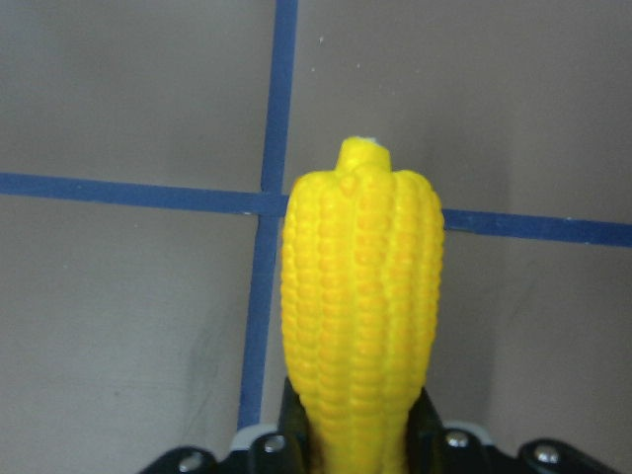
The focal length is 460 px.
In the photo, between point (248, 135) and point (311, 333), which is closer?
point (311, 333)

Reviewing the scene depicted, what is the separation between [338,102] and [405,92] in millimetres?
30

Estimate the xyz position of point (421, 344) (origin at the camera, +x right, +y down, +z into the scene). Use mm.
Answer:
(30, 30, 132)

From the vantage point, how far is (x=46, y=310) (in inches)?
8.33

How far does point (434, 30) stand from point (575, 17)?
0.196ft

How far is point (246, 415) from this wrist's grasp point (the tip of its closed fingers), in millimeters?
65

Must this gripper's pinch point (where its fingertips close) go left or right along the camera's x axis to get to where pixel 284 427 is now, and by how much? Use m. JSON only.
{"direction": "left", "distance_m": 0.021}

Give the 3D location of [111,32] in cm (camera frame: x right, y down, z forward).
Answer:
(-9.5, -9.5, 21.1)

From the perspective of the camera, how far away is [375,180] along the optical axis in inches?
5.14

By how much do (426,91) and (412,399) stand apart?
0.428 feet

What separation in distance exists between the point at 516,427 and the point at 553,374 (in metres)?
0.027

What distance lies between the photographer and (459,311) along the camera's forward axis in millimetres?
198

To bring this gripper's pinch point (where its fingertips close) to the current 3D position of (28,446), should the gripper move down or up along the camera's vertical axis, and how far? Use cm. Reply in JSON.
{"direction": "down", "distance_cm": 3.9}

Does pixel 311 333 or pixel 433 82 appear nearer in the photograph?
pixel 311 333

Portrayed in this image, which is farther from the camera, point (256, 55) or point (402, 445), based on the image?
point (256, 55)

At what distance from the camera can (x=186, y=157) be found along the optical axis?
8.17 inches

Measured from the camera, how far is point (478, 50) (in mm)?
199

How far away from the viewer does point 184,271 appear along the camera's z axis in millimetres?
207

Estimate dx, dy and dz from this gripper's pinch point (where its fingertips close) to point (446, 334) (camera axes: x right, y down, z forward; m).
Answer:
(0.044, -0.016, 0.038)

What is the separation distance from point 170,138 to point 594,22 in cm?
19.2

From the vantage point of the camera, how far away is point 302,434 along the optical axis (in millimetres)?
123

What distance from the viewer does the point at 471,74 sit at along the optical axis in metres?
0.199

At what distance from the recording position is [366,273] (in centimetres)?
12.7

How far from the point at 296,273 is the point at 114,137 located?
12.8 centimetres

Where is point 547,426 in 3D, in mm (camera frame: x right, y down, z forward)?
(98, 80, 195)
